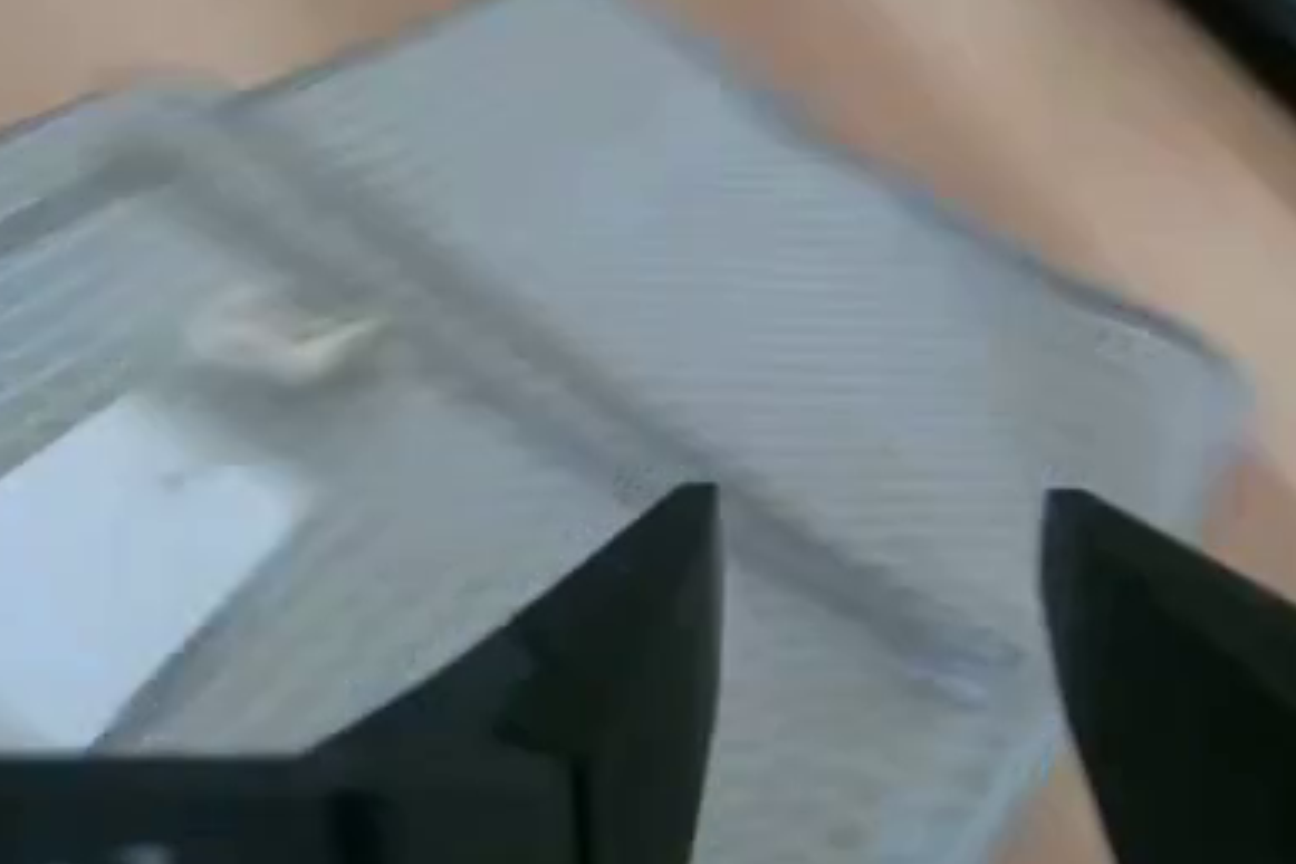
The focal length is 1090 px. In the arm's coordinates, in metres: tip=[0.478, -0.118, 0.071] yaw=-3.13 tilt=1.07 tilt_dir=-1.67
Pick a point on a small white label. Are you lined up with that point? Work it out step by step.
Small white label: at (55, 591)
Spot straight below the gripper: (750, 810)
Error right in the image ~ -0.107 m
Error up in the image ~ 0.023 m
Image right, in the arm's axes = (cos(yaw), sin(yaw)) = (cos(-3.13), sin(-3.13)) = (-1.000, -0.012)
Image up, in the arm's axes = (-sin(yaw), cos(yaw)) = (0.012, -1.000)
Move = error right * image right + error up * image up = -0.107 * (-1.000, -0.012) + 0.023 * (0.012, -1.000) = (0.107, -0.022) m
Target = tip + move = (0.478, -0.118) + (0.107, -0.022) = (0.585, -0.140) m
Distance to move = sqrt(0.107**2 + (-0.022)**2) = 0.109 m
Lined up (within 0.02 m)? 0.109 >= 0.02, so no
